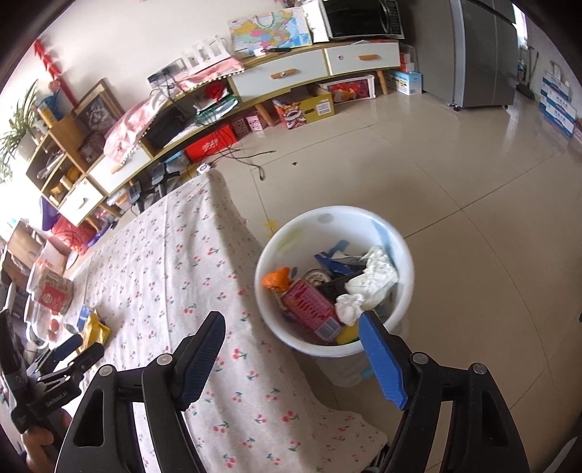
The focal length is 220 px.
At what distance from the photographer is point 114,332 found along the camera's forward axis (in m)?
0.28

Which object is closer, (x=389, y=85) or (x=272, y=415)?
(x=272, y=415)

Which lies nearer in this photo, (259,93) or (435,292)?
(435,292)

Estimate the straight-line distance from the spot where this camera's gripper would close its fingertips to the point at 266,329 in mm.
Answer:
124

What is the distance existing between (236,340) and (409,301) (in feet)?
0.62

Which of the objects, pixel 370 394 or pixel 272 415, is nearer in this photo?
pixel 272 415

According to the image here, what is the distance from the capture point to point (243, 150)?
1.02m

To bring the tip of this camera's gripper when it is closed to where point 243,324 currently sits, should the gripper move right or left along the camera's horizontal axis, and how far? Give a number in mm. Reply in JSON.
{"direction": "left", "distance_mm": 55}

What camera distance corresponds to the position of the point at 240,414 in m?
0.18

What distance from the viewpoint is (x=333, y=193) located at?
717 mm

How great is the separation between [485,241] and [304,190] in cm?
63.3

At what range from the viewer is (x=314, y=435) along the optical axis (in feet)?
0.59

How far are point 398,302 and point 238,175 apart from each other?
2.858 feet

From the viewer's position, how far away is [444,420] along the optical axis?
0.32 m

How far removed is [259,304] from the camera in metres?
0.25

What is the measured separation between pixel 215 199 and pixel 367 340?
1.171 feet

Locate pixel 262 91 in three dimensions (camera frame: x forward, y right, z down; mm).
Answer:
(863, -148, -797)

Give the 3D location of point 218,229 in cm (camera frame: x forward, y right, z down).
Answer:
(32.4, -11.2, -4.1)

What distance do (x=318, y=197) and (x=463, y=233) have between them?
1.591 feet

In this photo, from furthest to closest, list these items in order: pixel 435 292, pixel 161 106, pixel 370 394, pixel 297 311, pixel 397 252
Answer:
pixel 161 106, pixel 435 292, pixel 370 394, pixel 297 311, pixel 397 252

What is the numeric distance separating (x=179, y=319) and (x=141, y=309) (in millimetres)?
94

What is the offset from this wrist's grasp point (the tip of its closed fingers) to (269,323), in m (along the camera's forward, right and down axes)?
(0.110, -0.026, 0.037)

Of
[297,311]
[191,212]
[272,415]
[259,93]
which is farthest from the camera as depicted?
[259,93]

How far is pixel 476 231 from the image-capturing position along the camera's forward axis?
511 mm

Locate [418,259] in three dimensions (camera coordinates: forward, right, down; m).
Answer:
(0.531, 0.335, 0.009)

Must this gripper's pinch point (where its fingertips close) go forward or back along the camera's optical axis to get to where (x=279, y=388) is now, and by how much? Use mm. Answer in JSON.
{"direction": "forward", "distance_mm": 66}

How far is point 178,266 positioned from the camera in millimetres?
301
